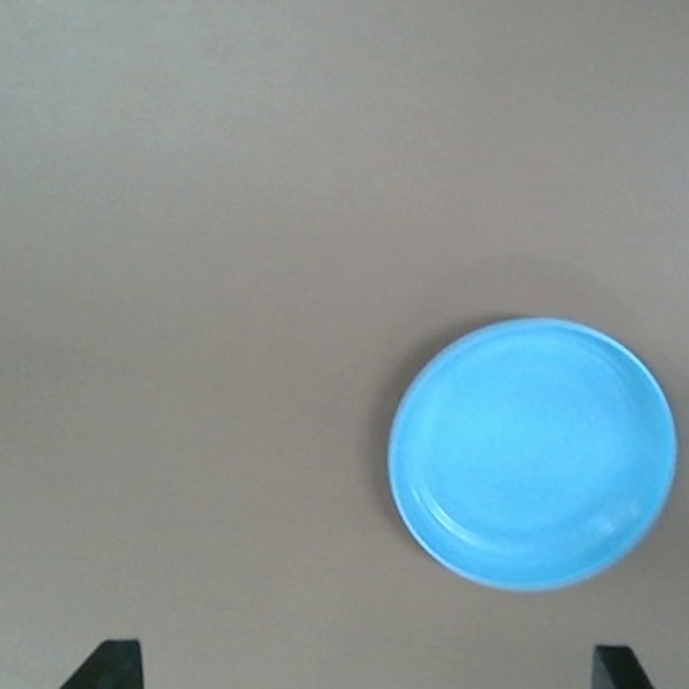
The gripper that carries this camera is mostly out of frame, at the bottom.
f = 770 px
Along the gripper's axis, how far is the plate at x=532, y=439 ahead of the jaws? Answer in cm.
approximately 37.5 cm
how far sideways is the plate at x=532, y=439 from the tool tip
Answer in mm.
right 89 mm
